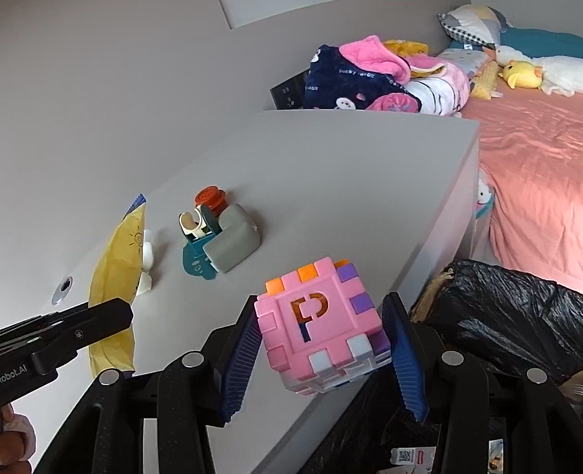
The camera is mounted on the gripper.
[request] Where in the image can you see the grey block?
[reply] (232, 237)
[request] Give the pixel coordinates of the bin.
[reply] (541, 314)
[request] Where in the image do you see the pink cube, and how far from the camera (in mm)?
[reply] (321, 329), 93 millimeters
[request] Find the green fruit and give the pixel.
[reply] no green fruit in this image
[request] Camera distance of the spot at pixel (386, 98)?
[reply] around 527 millimeters
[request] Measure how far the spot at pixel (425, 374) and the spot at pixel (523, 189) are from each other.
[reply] around 799 millimeters
